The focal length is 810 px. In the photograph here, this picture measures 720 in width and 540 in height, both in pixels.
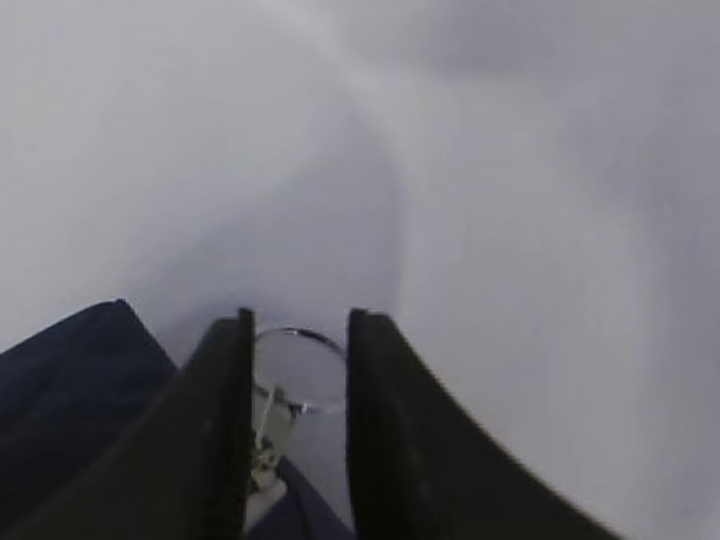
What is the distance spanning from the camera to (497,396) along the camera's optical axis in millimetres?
272

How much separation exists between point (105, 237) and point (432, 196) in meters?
0.127

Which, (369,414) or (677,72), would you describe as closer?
(369,414)

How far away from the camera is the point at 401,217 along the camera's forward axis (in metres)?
0.286

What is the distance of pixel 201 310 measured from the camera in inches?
11.72

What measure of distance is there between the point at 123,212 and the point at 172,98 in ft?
0.161

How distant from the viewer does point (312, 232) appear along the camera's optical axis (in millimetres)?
292

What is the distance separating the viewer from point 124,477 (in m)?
0.078

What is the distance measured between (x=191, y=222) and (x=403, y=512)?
0.780 feet

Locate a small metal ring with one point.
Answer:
[305, 368]

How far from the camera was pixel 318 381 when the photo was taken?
28.5 cm

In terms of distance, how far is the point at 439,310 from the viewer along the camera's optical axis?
27.9 centimetres

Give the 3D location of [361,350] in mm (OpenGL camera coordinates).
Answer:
(0, -10, -105)

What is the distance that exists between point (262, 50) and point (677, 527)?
212 mm

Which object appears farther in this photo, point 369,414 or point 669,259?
point 669,259

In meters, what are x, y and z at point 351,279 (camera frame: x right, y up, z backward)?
(-0.003, -0.003, -0.287)

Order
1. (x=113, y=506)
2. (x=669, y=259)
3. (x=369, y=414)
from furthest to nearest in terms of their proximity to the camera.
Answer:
1. (x=669, y=259)
2. (x=369, y=414)
3. (x=113, y=506)

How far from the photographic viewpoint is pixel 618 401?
0.264 metres
